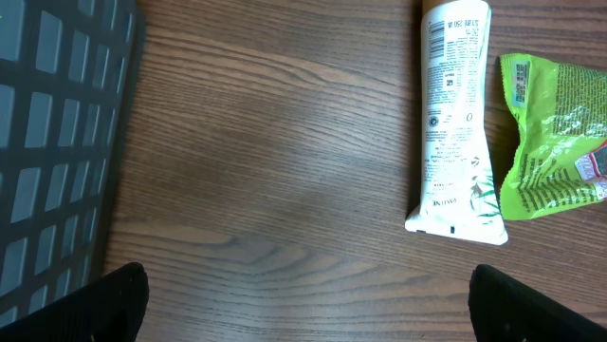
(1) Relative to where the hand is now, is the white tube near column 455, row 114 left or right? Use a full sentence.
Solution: Relative to my fingers, the white tube near column 455, row 114 is on my right.
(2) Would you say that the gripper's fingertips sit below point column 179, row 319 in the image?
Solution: No.
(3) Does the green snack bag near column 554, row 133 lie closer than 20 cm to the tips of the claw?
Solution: no
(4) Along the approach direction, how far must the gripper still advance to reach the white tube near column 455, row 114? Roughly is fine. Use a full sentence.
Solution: Along the gripper's pointing direction, the white tube near column 455, row 114 lies ahead of the fingertips by 15 cm.
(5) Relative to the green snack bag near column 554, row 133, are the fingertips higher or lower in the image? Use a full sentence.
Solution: In the image, the fingertips appear lower than the green snack bag near column 554, row 133.
